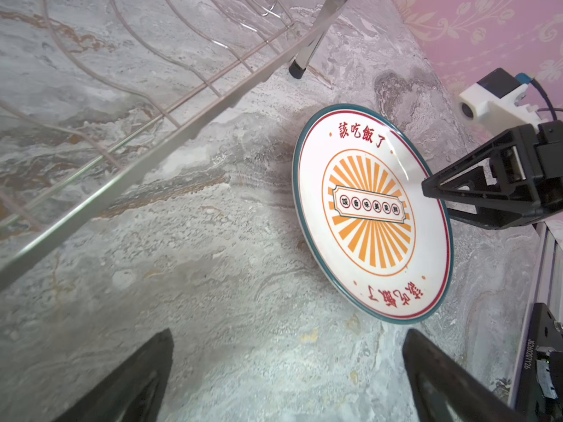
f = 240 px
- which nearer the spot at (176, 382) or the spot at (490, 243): the spot at (176, 382)
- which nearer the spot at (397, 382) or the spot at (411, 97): the spot at (397, 382)
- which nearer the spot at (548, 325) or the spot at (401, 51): the spot at (548, 325)
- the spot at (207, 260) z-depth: 16.0 centimeters
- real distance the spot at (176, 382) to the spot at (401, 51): 51.6 centimeters
